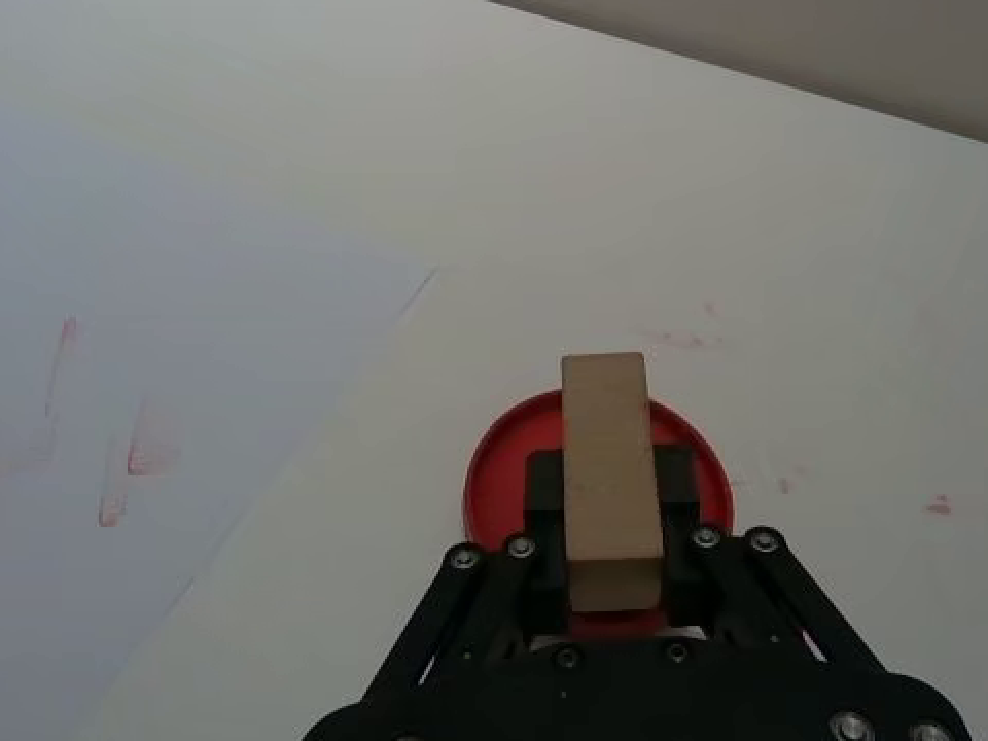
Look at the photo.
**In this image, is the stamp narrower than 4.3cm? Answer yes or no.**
Yes.

